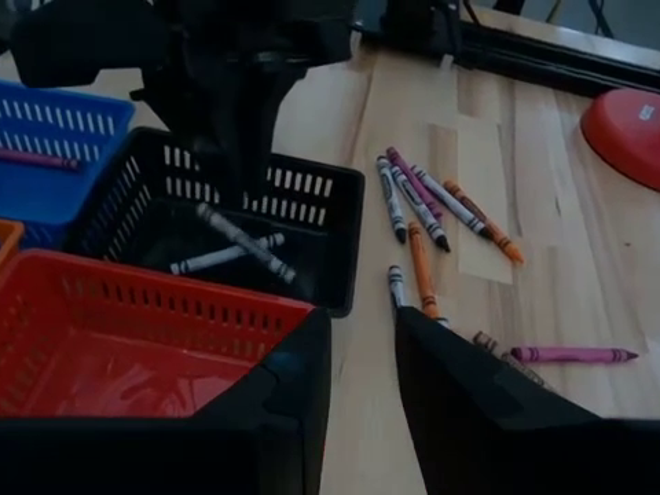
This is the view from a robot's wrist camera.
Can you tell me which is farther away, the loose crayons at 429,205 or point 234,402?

the loose crayons at 429,205

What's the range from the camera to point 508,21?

23.1 inches

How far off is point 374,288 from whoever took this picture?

12.0 inches

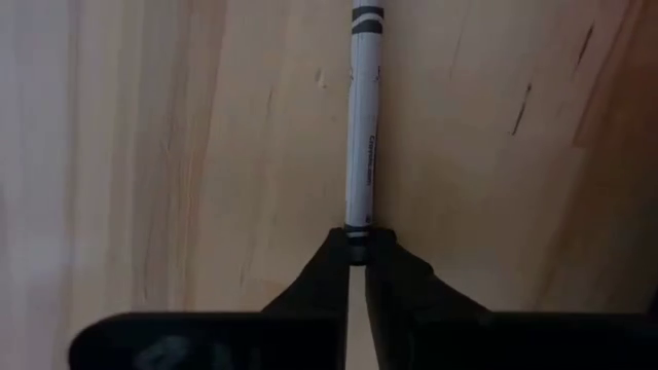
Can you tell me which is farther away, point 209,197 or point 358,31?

point 209,197

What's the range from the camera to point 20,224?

4.9 inches

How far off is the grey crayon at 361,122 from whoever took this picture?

3.6 inches

